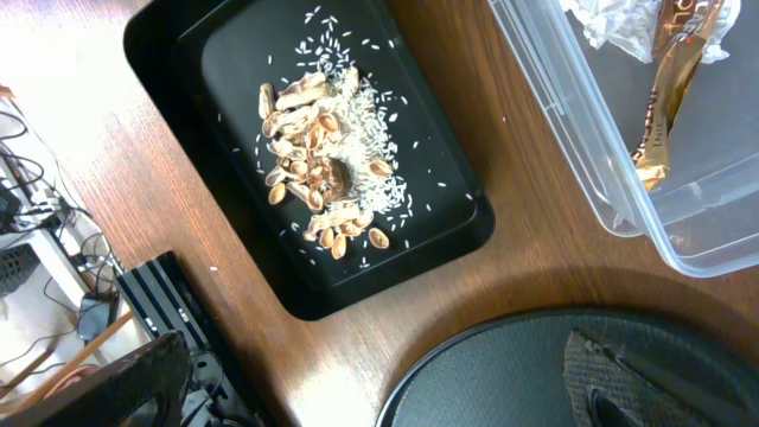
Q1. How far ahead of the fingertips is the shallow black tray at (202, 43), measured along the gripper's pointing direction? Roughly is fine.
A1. 0.27 m.

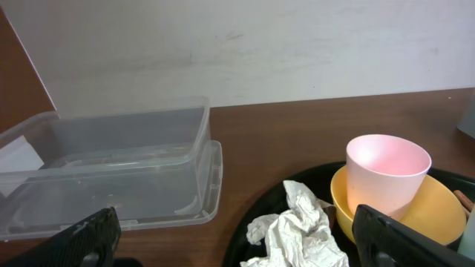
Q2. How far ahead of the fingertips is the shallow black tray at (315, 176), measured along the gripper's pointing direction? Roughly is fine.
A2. 0.21 m.

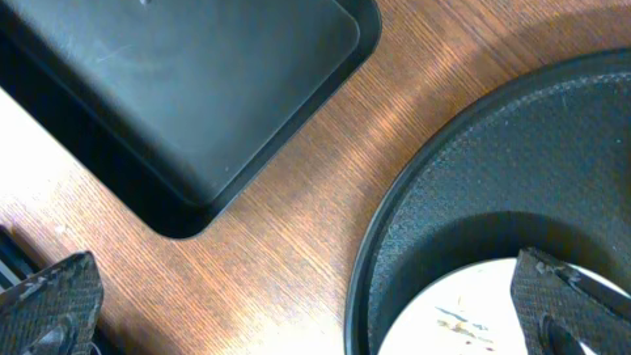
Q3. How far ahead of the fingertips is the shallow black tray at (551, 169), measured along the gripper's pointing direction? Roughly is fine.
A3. 0.16 m.

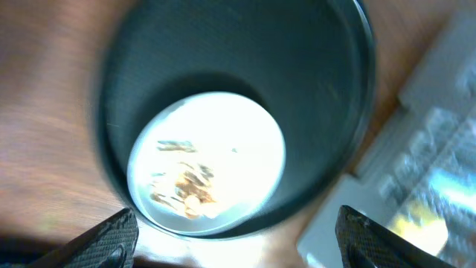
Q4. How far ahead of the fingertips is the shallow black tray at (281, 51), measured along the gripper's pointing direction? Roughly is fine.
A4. 0.22 m.

